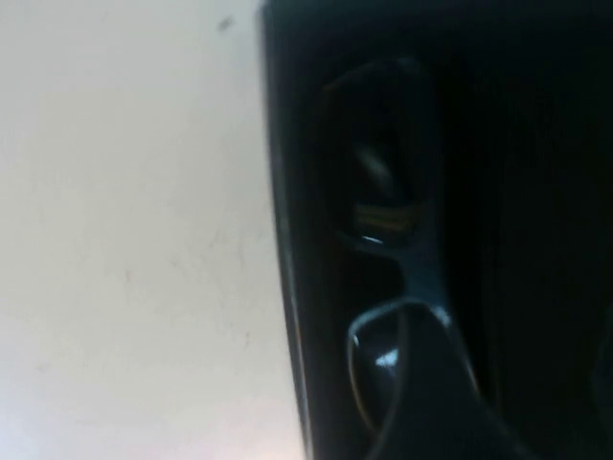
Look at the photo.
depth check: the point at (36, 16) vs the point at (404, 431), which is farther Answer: the point at (36, 16)
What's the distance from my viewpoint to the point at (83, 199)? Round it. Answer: 20 cm
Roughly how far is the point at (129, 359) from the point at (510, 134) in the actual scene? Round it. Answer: 15 cm
